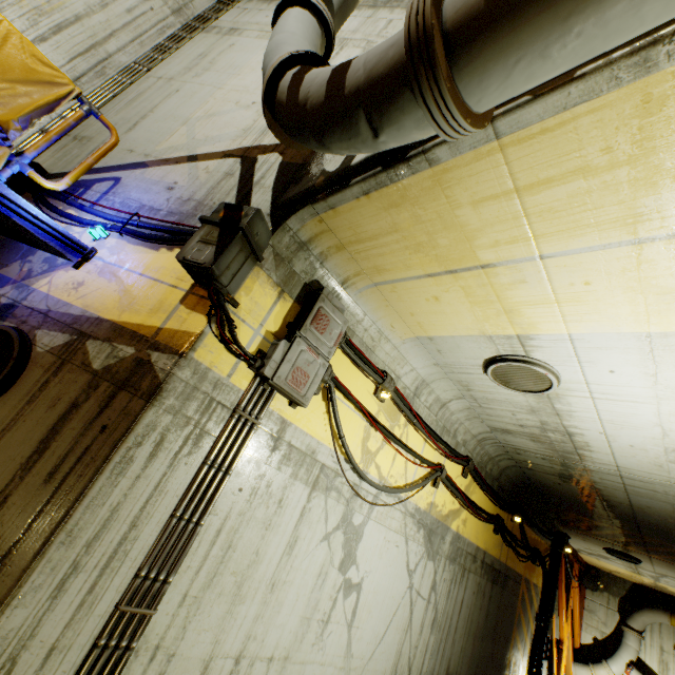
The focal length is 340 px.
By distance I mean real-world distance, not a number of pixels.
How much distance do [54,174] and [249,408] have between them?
13.7 feet

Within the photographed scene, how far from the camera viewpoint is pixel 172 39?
5984mm

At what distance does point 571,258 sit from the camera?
2623mm

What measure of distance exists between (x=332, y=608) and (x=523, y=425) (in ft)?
12.6

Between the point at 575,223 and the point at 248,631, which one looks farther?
the point at 248,631

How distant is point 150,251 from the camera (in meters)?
3.54

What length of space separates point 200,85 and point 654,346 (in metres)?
6.71

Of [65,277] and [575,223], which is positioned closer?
[575,223]

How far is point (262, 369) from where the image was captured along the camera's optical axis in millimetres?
3250

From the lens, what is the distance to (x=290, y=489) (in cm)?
361

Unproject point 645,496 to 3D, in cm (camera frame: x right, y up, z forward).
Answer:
(523, -269, 572)

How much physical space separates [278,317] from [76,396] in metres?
1.85

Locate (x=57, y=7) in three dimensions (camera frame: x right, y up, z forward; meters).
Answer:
(-4.16, 4.90, 5.02)

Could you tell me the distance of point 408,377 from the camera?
16.7 feet

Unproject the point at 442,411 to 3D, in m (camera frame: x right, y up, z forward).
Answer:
(1.78, -1.26, 5.74)

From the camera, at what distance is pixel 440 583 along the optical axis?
5.70m

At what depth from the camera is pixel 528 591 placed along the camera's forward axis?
8.70m

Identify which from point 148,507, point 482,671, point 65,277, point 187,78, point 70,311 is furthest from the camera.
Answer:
point 482,671

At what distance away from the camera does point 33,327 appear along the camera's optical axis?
319cm

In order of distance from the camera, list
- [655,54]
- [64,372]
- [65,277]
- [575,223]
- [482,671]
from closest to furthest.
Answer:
[655,54] < [575,223] < [64,372] < [65,277] < [482,671]

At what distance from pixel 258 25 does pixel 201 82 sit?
6.63ft

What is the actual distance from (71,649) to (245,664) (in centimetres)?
163

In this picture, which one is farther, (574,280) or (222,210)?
(222,210)
